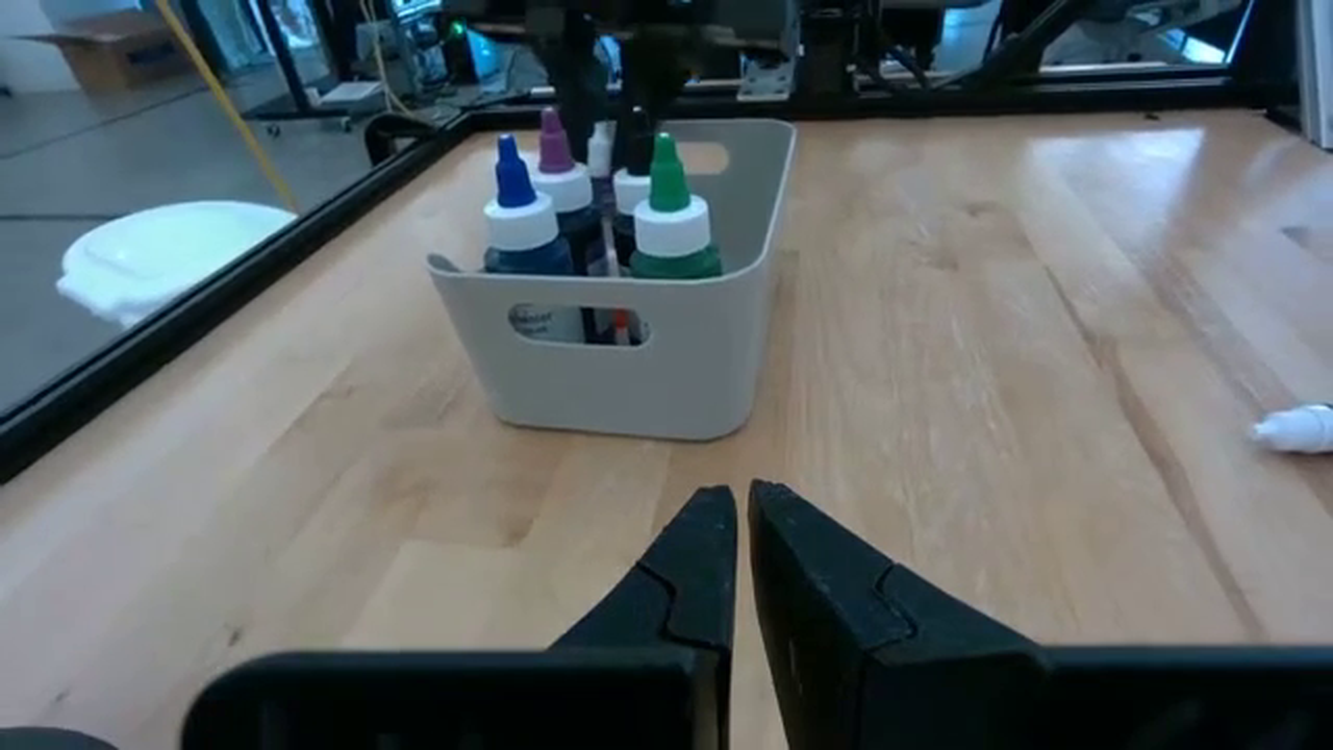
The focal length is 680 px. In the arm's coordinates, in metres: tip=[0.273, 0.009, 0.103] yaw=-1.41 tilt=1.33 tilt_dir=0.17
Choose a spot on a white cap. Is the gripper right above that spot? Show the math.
White cap: pixel (673, 236)
Going straight down, the gripper lands: below the image
Error right in the image ≈ -0.011 m
Error up in the image ≈ 0.145 m
Image right, in the arm's axes = (cos(yaw), sin(yaw)) = (cos(-1.41), sin(-1.41)) = (0.160, -0.987)
Image up, in the arm's axes = (-sin(yaw), cos(yaw)) = (0.987, 0.160)
Move = error right × image right + error up × image up = -0.011 × (0.160, -0.987) + 0.145 × (0.987, 0.160) = (0.141, 0.034) m
Target = tip + move = (0.273, 0.009) + (0.141, 0.034) = (0.414, 0.043) m
Distance to move = √(0.141² + 0.034²) = 0.145 m
Lined up (within 0.02 m)? 0.145 ≥ 0.02, so no
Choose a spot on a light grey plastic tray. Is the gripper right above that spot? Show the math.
Light grey plastic tray: pixel (669, 386)
Going straight down, the gripper lands: below the image
Error right in the image ≈ -0.015 m
Error up in the image ≈ 0.142 m
Image right, in the arm's axes = (cos(yaw), sin(yaw)) = (cos(-1.41), sin(-1.41)) = (0.160, -0.987)
Image up, in the arm's axes = (-sin(yaw), cos(yaw)) = (0.987, 0.160)
Move = error right × image right + error up × image up = -0.015 × (0.160, -0.987) + 0.142 × (0.987, 0.160) = (0.138, 0.038) m
Target = tip + move = (0.273, 0.009) + (0.138, 0.038) = (0.411, 0.047) m
Distance to move = √(0.138² + 0.038²) = 0.143 m
Lined up (within 0.02 m)? 0.143 ≥ 0.02, so no
